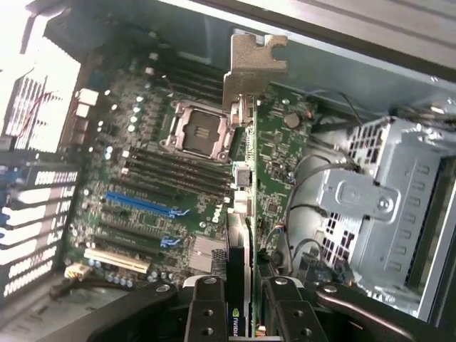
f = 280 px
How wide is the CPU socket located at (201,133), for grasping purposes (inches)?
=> Around 3.3in.
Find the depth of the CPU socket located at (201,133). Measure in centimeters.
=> Around 38.2cm.
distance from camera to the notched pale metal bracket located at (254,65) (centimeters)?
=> Around 11.2cm.
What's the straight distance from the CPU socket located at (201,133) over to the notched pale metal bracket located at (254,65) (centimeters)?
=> Around 27.5cm.
